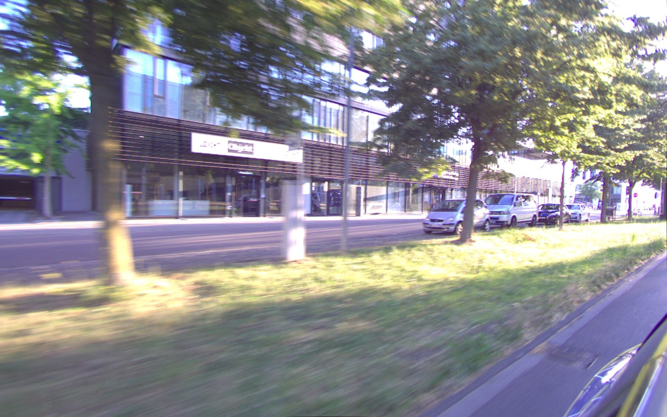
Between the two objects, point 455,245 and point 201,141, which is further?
point 201,141

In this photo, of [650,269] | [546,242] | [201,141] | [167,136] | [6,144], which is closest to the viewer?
[650,269]

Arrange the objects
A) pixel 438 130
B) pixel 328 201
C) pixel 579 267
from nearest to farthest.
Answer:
pixel 579 267 → pixel 438 130 → pixel 328 201

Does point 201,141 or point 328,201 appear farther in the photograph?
point 328,201

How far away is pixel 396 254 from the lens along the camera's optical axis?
8.52 meters

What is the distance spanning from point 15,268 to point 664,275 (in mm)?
13364

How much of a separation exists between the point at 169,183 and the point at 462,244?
1755 centimetres

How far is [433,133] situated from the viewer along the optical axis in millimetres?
9520

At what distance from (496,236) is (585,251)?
11.2ft

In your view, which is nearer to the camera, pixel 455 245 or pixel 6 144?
pixel 455 245

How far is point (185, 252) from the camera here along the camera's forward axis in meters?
8.93

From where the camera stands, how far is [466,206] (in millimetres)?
11406

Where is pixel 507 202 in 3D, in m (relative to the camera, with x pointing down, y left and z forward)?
(-0.10, -9.50, 18.40)

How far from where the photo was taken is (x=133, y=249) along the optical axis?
9303 millimetres

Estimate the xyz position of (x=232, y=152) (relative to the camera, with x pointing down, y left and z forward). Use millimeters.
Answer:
(-2787, 5352, 19087)

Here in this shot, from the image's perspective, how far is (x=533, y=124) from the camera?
422 inches

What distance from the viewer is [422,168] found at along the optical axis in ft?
31.0

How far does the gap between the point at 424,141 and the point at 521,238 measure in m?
6.26

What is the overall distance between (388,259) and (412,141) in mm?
3845

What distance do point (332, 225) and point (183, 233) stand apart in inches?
295

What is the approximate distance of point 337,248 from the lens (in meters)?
9.23

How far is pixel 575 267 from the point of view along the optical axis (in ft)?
23.5

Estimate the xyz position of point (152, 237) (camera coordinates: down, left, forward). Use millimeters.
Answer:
(1072, 5887, 11500)
